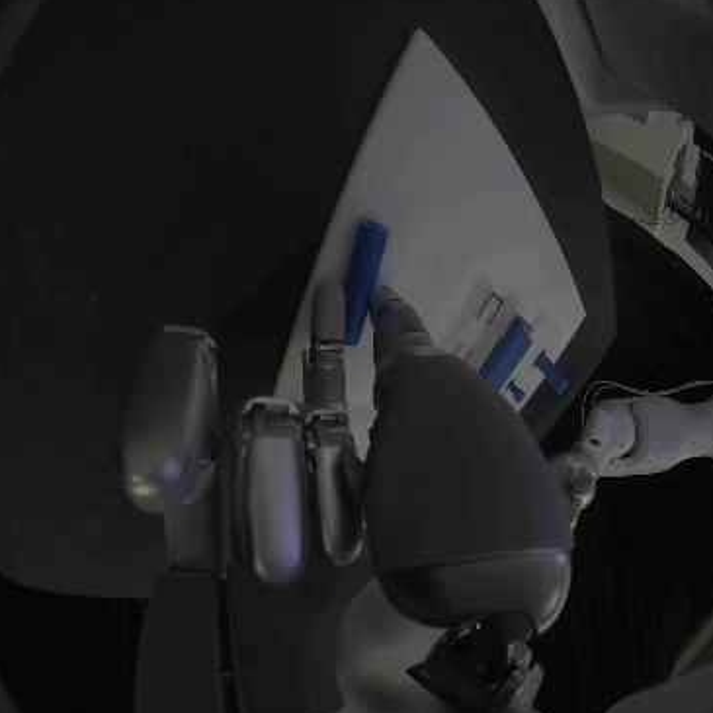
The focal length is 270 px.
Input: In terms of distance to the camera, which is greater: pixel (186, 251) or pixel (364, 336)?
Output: pixel (364, 336)
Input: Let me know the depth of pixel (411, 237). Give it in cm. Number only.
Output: 13.1
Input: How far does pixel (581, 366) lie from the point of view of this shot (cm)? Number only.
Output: 43.9
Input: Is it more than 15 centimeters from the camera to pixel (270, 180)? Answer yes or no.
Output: no
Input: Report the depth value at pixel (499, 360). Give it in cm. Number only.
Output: 18.8
